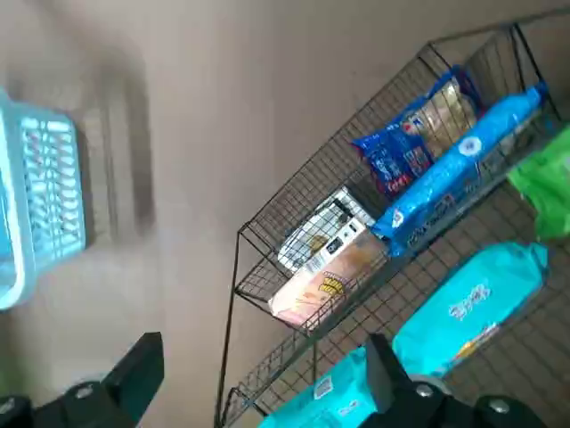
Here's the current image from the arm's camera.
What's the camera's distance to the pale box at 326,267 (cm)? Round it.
41 centimetres
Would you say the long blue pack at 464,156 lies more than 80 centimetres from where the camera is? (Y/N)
N
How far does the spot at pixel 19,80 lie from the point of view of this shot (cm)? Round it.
62 centimetres
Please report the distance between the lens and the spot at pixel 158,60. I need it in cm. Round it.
58 centimetres
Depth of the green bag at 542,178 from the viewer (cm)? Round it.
20 centimetres
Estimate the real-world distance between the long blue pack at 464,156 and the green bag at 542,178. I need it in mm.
187 millimetres
